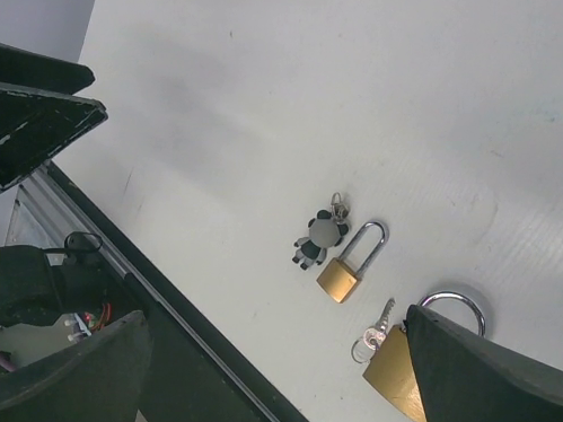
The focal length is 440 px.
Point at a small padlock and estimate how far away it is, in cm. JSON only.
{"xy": [337, 280], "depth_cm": 36.4}
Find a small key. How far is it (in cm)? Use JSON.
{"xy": [372, 337], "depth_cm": 35.4}
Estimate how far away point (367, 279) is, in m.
0.358
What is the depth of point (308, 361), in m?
0.394
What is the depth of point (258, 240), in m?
0.428
